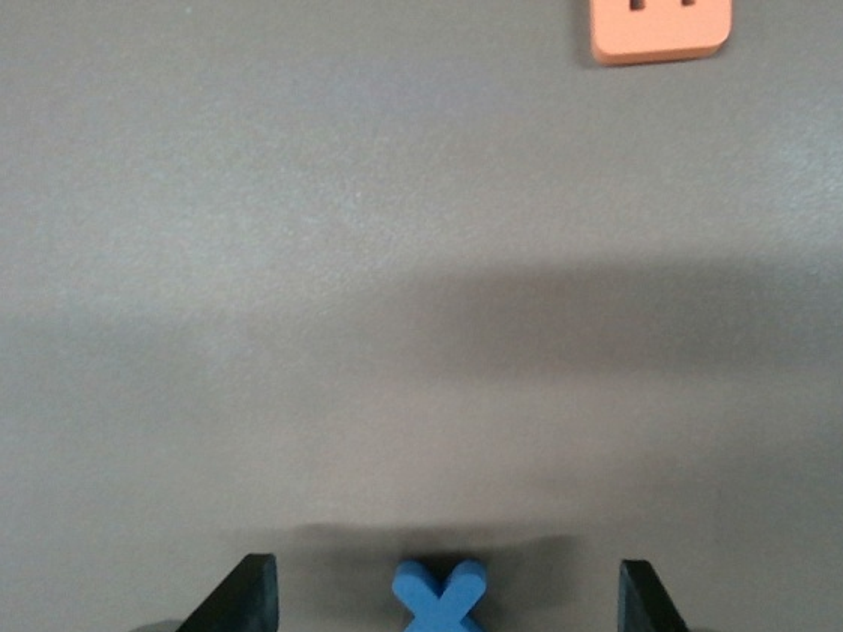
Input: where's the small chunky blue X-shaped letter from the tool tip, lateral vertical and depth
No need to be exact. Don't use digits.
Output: left zero centimetres, down one centimetre, back zero centimetres
